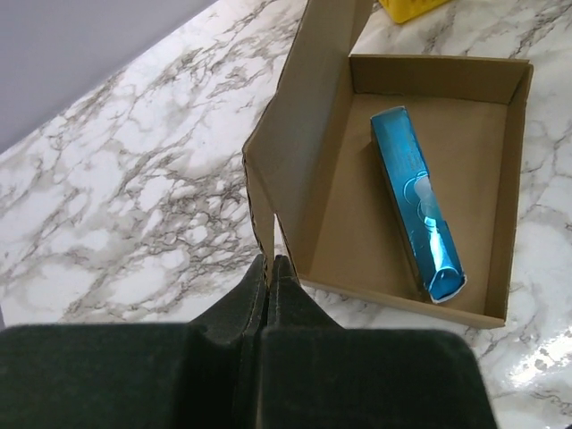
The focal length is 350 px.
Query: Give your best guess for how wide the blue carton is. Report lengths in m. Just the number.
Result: 0.038
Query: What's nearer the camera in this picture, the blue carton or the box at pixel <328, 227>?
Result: blue carton
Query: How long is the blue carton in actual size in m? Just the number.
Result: 0.198
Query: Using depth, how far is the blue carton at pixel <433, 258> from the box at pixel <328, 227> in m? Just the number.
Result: 0.122
